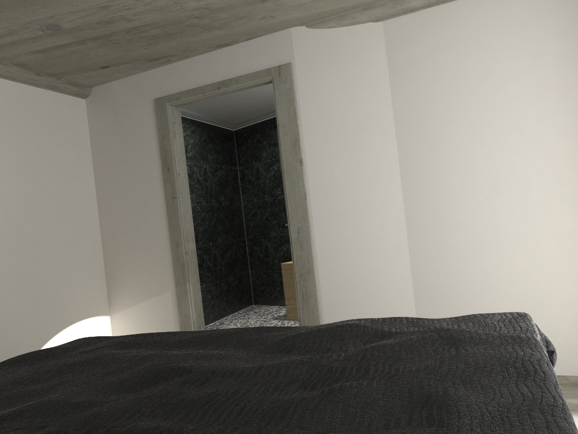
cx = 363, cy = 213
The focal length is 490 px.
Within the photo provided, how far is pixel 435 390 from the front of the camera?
122 cm

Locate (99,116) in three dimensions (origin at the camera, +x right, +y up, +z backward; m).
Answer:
(-2.60, 0.96, -4.87)

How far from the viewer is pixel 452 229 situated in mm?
3623

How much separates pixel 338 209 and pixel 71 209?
2.64 meters

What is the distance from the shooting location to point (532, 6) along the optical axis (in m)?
3.33

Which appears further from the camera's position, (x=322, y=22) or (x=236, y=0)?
(x=322, y=22)

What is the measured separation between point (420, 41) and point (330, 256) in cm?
178

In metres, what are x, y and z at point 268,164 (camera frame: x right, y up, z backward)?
(-1.40, 0.73, -7.37)

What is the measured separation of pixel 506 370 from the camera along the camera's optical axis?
132 cm

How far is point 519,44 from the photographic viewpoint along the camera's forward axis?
3.38m

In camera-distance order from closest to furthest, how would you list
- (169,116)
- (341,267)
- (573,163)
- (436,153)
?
(573,163), (436,153), (341,267), (169,116)

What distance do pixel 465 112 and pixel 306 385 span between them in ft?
8.60

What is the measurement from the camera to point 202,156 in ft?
22.6

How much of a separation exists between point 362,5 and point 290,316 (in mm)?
3996

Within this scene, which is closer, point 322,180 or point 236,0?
point 236,0

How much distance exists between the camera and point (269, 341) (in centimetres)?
195

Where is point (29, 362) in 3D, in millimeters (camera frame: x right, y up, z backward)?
(-1410, -629, -2082)

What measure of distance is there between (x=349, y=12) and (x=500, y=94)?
1.31 m

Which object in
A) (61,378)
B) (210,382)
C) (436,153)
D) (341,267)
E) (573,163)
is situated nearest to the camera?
(210,382)

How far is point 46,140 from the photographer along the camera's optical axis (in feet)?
14.5

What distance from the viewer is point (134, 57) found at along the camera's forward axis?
4217 mm

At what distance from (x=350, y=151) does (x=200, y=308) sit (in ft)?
6.92

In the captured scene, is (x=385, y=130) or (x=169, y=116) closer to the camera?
(x=385, y=130)
